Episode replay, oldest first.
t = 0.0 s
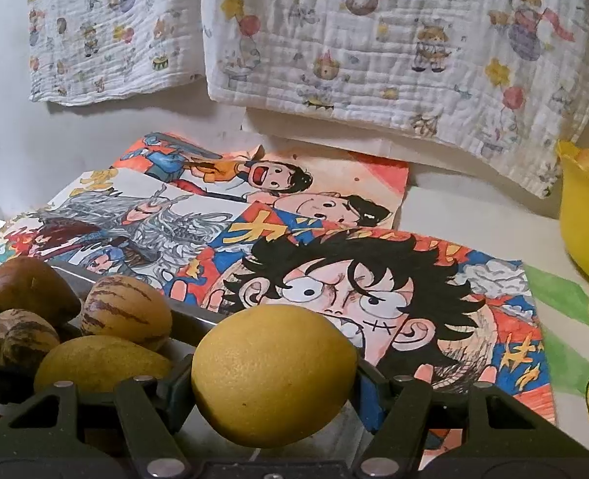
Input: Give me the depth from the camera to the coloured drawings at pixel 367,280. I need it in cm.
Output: 26.0 centimeters
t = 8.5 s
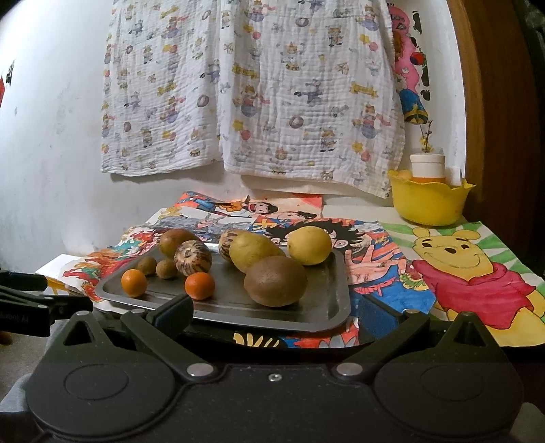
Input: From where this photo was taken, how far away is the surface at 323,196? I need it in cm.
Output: 66.8 centimeters
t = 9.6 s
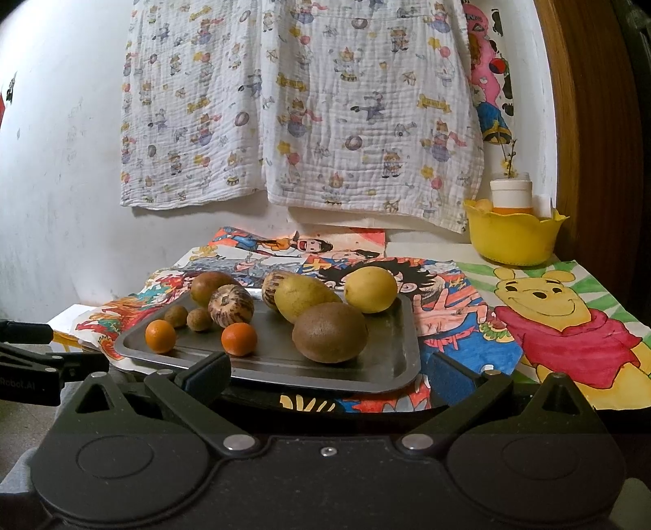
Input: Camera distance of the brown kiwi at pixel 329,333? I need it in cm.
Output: 24.0 centimeters
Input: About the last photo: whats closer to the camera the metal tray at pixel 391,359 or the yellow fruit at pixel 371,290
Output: The metal tray
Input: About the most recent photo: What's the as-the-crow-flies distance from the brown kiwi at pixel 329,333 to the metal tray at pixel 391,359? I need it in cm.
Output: 6.4 centimeters
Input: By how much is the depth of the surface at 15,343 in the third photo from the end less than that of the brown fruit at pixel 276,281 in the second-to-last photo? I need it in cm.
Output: 10.2 centimeters
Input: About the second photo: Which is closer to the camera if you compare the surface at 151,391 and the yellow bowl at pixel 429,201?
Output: The surface at 151,391
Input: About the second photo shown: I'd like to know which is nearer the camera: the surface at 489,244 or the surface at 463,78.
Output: The surface at 489,244
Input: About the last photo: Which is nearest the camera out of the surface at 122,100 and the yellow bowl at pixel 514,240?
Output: The yellow bowl at pixel 514,240
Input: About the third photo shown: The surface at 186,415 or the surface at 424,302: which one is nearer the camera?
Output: The surface at 186,415
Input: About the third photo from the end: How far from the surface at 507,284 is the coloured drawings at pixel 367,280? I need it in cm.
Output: 11.7 centimeters
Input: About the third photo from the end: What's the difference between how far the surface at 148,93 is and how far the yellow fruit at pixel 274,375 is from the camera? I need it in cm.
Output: 43.2 centimeters
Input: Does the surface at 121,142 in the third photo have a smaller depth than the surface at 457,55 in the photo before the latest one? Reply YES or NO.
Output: NO
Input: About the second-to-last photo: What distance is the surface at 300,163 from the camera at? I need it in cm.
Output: 62.8 centimeters
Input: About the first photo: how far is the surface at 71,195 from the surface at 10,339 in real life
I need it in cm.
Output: 29.3 centimeters
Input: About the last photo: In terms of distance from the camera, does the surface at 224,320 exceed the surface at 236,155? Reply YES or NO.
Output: NO
